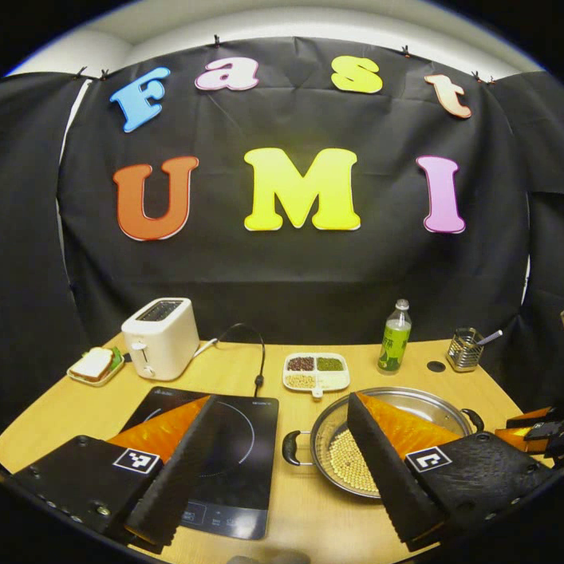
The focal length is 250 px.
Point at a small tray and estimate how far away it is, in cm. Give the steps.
Position in the image: (313, 380)
Endpoints: (283, 375), (349, 375)
Size in pixels = 349 - 283 = 66 px
True size ≈ 14.7 cm
Distance from the camera = focal length * true size / size in pixels = 250 * 14.7 / 66 = 55.7 cm
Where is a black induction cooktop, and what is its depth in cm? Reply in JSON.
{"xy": [246, 473], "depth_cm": 25.9}
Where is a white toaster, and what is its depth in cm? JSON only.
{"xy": [160, 329], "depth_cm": 47.6}
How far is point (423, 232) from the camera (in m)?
0.695
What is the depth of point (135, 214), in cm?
66.4
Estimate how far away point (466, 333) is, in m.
0.523
